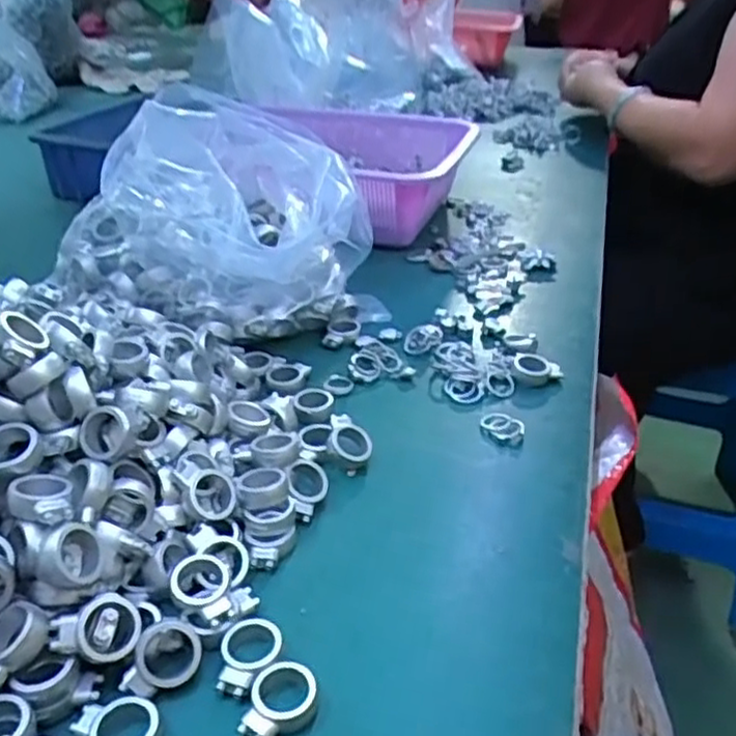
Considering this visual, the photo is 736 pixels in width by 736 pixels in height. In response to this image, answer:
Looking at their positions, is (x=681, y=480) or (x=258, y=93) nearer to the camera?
(x=258, y=93)

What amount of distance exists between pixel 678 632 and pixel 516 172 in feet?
2.470

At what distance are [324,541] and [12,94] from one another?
1.038m

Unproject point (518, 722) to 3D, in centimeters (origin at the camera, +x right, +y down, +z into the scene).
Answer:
(6.0, 14.2, 29.6)

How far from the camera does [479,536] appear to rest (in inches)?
15.01

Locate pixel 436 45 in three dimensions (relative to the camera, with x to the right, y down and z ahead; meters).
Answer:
(0.116, -0.541, 1.238)

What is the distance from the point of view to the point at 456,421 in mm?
471

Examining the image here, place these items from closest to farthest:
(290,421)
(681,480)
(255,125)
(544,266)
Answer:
(290,421) < (255,125) < (544,266) < (681,480)

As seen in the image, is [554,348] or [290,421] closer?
[290,421]

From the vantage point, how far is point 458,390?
49.0 centimetres

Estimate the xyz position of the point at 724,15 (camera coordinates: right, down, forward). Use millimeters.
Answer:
(362, -359, 751)

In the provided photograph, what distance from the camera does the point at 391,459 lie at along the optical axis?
1.414 ft

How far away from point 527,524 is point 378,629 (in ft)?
0.330

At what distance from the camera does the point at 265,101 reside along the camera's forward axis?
905mm

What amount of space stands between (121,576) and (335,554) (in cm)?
10.2

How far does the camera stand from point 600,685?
1.660 feet

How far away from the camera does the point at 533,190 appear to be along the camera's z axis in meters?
0.803

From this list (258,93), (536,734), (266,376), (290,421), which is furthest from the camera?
(258,93)

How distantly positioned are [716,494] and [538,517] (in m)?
1.227

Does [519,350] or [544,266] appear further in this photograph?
[544,266]

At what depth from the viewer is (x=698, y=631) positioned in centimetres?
113.6

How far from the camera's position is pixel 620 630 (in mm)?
656

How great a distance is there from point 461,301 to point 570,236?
0.159 m
